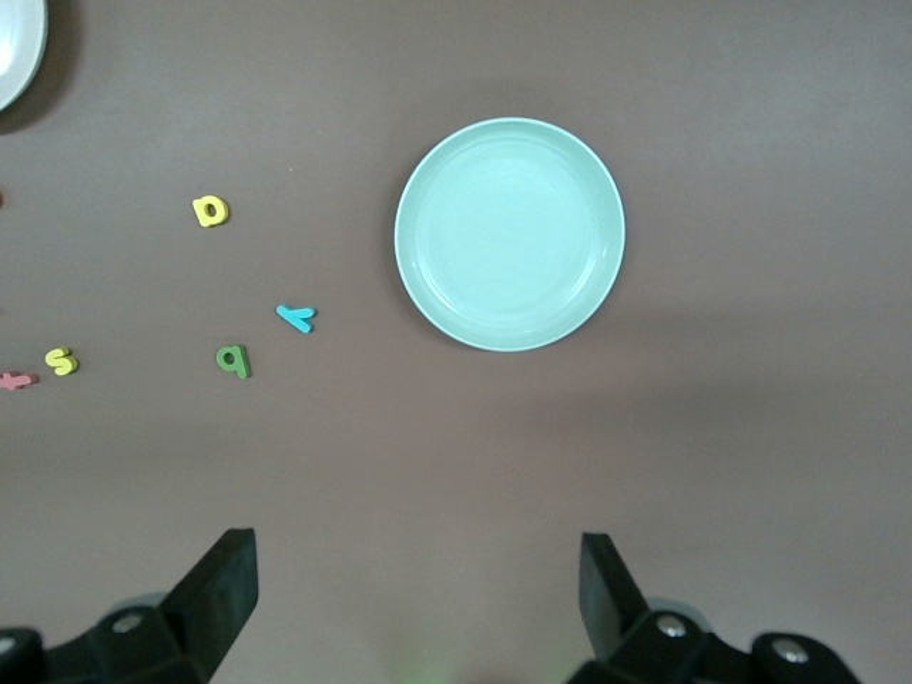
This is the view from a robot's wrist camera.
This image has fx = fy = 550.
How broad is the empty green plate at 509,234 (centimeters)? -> I'd put it at 19.9 cm.
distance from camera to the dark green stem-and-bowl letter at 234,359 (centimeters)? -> About 52.0 cm.
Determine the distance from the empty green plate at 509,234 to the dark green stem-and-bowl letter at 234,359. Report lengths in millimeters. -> My estimate is 282 mm.
